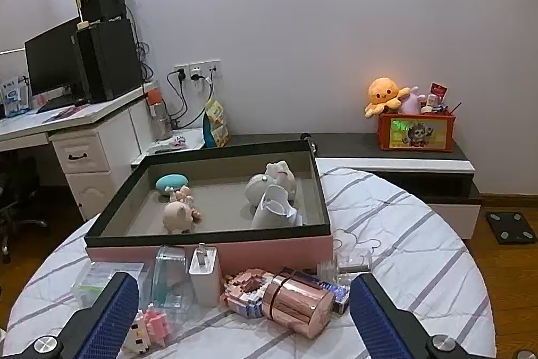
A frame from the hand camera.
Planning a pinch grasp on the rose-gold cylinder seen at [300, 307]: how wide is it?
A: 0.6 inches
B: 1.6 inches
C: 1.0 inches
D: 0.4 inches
B
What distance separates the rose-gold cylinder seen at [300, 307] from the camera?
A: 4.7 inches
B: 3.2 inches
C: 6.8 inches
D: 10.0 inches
D
